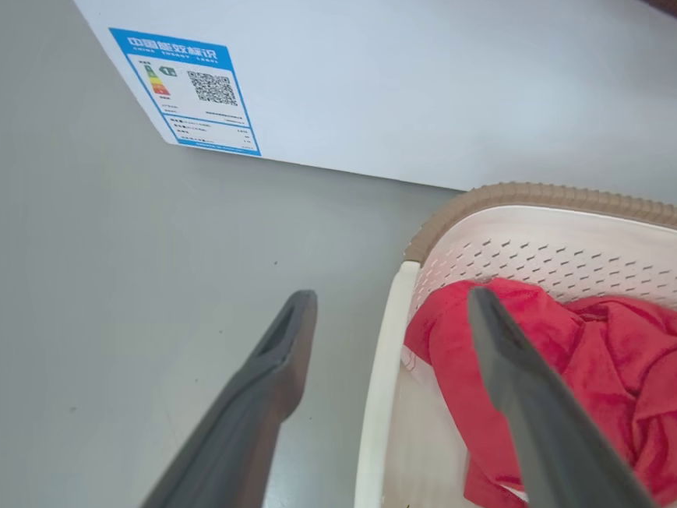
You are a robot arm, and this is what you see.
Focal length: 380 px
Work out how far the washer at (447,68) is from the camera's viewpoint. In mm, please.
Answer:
approx. 200 millimeters
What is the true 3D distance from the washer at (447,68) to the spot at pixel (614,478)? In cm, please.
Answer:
approx. 20.2 centimeters
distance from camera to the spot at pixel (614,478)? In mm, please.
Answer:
approx. 51 millimeters
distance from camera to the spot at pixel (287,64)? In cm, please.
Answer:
approx. 22.1 centimeters
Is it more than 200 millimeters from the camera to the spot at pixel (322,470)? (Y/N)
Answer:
Y
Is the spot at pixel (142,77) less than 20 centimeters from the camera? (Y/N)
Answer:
N
